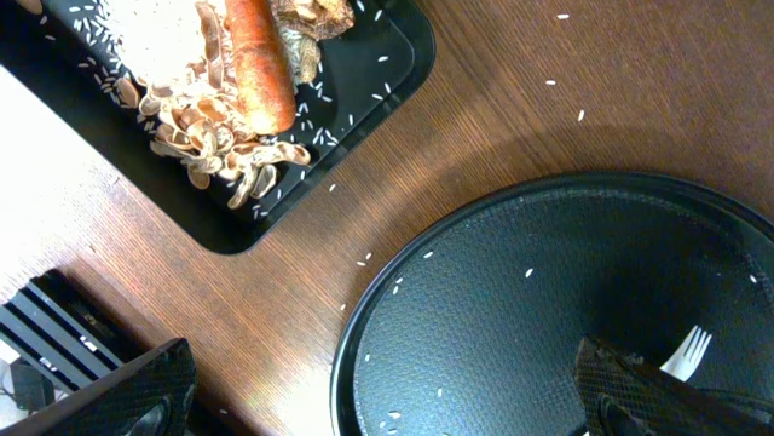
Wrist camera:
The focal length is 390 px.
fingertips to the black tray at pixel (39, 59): 304 millimetres.
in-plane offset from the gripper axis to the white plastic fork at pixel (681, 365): Right: 223 millimetres / down: 157 millimetres.
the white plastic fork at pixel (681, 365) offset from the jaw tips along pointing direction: 146 millimetres.
